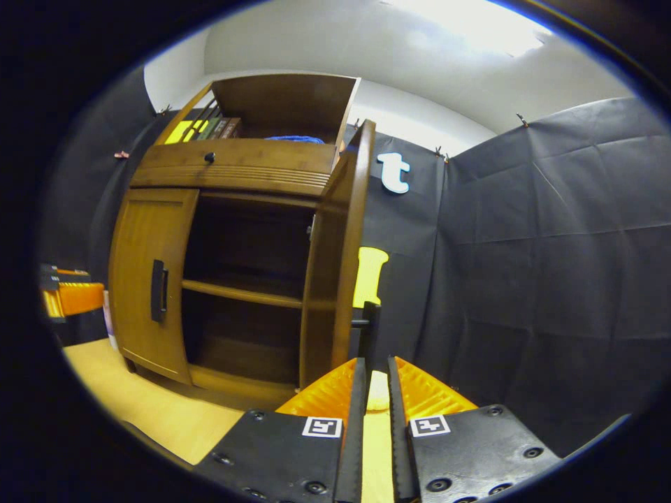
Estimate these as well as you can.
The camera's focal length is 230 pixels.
Input: What's the straight distance from point (x=486, y=130) over to point (x=408, y=140)? Answer in millimetres. A rough figure will do. Just the number.
Output: 1462
Input: Which is nearest the camera out of point (x=345, y=100) and point (x=458, y=221)?
Output: point (x=345, y=100)
Input: How far does the camera sit from point (x=499, y=276)? Answer in millimetres. A rough figure will do. Just the number.
Output: 686
Input: I want to know how far point (x=454, y=176) is from the camera. Answer in millimetres. A rough figure will do. Just the number.
Output: 1083
Input: Quick sanity check: point (x=486, y=130) more than 1000 mm out from the camera?
Output: yes
Input: does point (x=408, y=140) sit further than 2000 mm away from the lens
Output: no
Input: Point (x=389, y=231): more than 800 mm from the lens or not?
Output: yes
